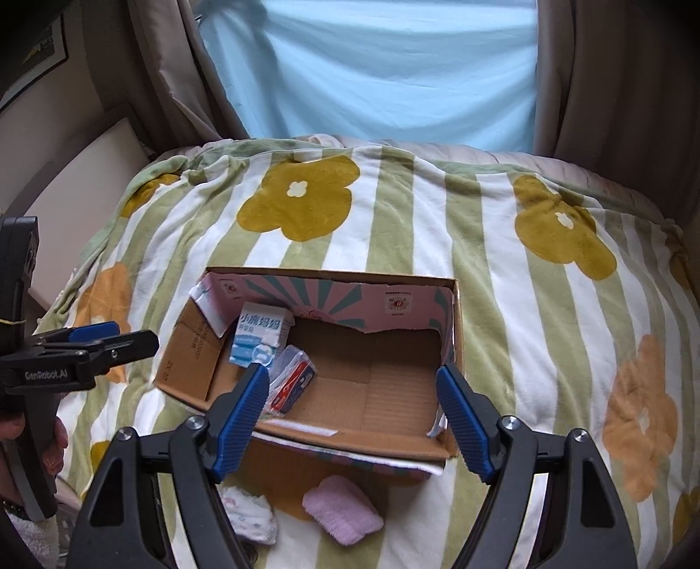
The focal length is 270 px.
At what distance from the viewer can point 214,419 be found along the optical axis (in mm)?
75

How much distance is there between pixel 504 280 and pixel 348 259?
22.8 cm

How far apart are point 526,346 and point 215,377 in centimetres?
40.5

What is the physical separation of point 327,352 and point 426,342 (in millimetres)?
118

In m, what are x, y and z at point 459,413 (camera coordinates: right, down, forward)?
(0.043, 0.043, 0.084)

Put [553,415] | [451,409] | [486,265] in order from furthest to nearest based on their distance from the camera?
[486,265] → [553,415] → [451,409]

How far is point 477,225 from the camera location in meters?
0.389

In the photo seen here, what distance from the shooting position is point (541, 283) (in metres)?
0.324

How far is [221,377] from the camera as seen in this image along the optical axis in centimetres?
31.0

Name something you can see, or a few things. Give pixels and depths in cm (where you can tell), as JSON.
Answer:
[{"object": "striped blanket", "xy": [503, 272], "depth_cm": 34.4}, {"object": "blue-white carton", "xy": [260, 335]}, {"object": "cardboard box", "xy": [394, 442]}]

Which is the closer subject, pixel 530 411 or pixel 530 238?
pixel 530 411

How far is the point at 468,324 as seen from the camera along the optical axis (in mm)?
317

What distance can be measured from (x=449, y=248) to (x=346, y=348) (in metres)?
0.205

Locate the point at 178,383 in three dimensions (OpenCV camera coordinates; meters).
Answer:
(-0.185, 0.104, 0.259)

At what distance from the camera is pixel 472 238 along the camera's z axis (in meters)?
0.378

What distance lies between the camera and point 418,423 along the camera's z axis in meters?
0.260

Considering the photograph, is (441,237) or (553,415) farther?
(441,237)

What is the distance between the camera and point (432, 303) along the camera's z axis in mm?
266
